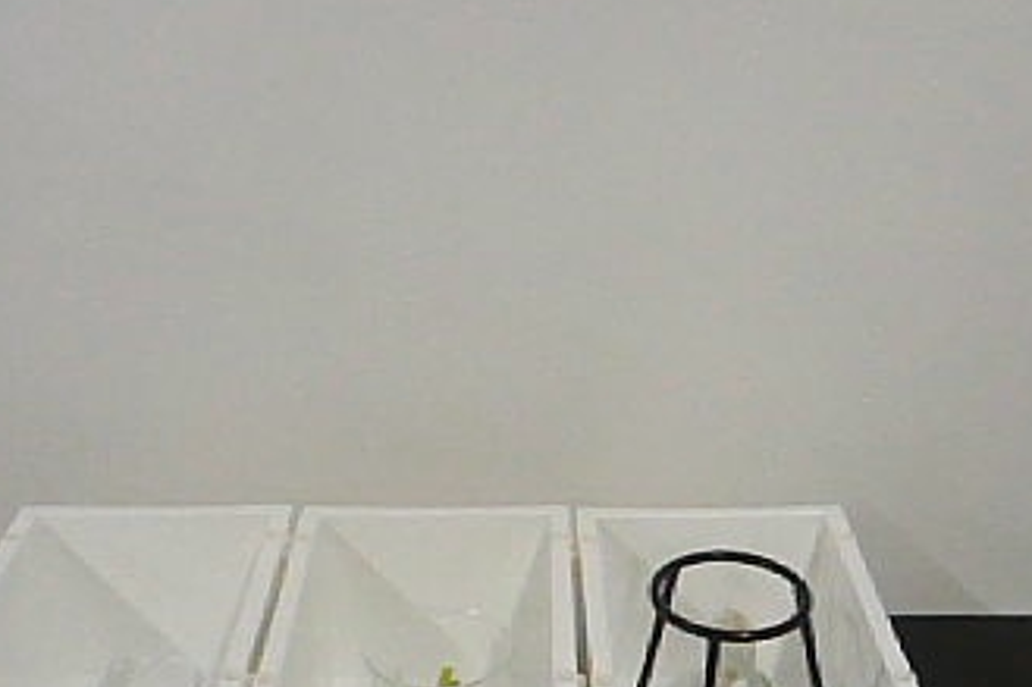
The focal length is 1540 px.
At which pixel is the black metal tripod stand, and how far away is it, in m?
(663, 585), 0.889 m
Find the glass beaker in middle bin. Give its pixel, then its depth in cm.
(409, 669), 90.6 cm
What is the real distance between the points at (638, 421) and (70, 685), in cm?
37.2
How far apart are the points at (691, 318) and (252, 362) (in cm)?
26.0
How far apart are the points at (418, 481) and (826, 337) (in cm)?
26.1
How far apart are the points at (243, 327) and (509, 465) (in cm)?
17.9
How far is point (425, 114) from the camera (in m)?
0.86
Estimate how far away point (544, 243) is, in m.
0.89
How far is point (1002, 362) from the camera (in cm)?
92.0
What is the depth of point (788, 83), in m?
0.85
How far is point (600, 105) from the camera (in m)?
0.85
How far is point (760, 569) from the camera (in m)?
0.89
